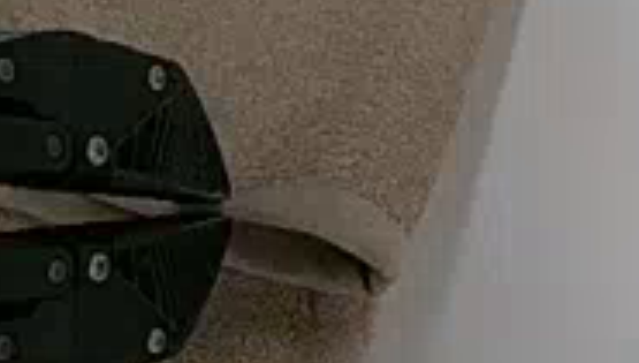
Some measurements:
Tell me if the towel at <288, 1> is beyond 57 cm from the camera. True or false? False
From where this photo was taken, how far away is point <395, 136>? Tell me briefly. The camera is separated from point <395, 136> by 28.1 cm.
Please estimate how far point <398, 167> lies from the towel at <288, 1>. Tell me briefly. Measured point to point, point <398, 167> and the towel at <288, 1> are 8.9 cm apart.
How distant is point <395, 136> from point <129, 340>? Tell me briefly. The vector from point <129, 340> to point <395, 136> has a length of 14.7 cm.
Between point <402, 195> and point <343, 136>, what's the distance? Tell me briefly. The actual distance between point <402, 195> and point <343, 136> is close to 3.2 cm.
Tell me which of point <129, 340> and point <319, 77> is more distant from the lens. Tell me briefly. Between point <319, 77> and point <129, 340>, the one that lies farther from the camera is point <319, 77>.
